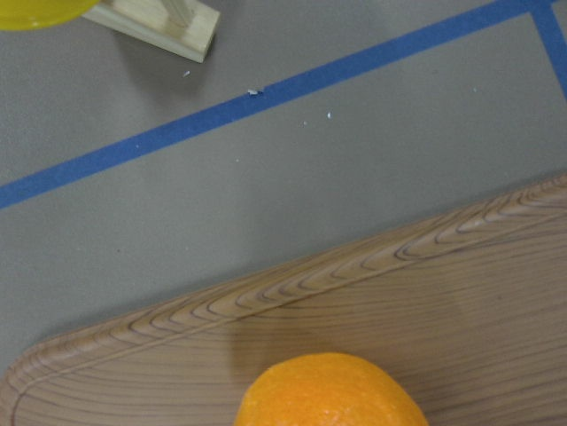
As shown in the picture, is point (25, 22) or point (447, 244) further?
point (447, 244)

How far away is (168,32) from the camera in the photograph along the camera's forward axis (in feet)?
0.549

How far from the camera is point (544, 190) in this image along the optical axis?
0.172m

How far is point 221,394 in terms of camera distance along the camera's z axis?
0.551 ft

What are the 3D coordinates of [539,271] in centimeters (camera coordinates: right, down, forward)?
(10.5, 2.3, 16.8)

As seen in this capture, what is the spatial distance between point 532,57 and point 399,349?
14.1 centimetres

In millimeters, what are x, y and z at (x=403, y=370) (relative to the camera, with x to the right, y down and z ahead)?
(49, 63, 167)

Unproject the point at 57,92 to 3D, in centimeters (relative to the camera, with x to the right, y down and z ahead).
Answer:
(-10.3, -5.6, 18.8)

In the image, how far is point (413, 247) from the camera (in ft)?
0.555

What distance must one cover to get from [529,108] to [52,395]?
0.239m

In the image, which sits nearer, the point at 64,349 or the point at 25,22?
the point at 25,22

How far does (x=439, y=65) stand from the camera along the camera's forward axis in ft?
0.604

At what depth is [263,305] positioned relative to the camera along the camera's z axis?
0.169 meters

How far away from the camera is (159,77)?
0.613 ft

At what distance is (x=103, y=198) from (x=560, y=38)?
218 millimetres

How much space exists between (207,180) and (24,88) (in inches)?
3.74

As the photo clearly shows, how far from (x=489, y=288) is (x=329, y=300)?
0.066 meters

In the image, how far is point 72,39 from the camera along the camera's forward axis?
18.8 cm

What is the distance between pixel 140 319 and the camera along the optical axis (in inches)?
6.78

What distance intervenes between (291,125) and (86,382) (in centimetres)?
13.9
